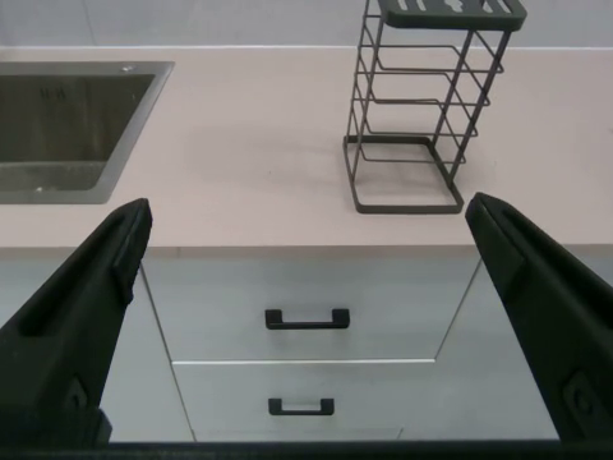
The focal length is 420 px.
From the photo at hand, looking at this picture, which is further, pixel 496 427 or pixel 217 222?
pixel 496 427

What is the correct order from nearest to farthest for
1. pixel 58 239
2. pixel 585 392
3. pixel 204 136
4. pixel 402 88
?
1. pixel 585 392
2. pixel 58 239
3. pixel 204 136
4. pixel 402 88

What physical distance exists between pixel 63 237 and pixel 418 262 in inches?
14.16

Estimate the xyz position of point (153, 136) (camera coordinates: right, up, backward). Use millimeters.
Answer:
(-206, 125, -541)

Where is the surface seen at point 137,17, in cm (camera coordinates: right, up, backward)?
(-33.1, 41.4, -78.2)

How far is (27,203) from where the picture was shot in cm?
42.2

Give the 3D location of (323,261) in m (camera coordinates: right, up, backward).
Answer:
(0.016, -0.033, -0.429)

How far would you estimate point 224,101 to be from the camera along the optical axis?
62.8 cm

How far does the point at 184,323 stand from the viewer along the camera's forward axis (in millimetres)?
497

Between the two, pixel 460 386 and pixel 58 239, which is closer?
pixel 58 239

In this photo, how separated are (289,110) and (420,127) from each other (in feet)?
0.625

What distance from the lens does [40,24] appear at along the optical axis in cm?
77.4

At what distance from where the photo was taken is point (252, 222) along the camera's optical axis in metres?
0.416

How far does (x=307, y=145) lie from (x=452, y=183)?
185 mm

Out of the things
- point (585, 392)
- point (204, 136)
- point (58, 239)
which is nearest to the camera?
point (585, 392)

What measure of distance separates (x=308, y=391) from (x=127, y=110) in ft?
1.896

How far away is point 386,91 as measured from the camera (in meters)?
0.685

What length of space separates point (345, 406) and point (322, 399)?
5.4cm

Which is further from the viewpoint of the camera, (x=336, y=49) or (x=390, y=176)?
(x=336, y=49)

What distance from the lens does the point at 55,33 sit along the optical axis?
0.786 metres

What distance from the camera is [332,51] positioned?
824mm

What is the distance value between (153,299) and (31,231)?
144mm

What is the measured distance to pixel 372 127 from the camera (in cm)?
59.1
